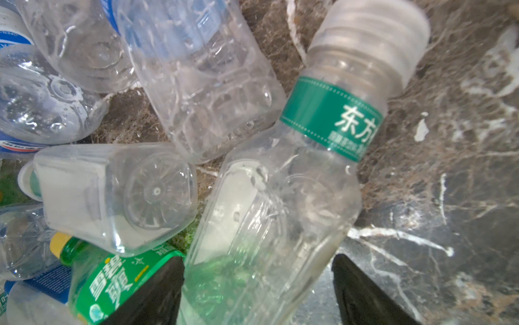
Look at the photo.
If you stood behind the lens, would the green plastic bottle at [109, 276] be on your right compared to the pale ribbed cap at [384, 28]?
no

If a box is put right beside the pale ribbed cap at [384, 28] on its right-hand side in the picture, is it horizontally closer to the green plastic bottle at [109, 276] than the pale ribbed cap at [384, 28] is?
no

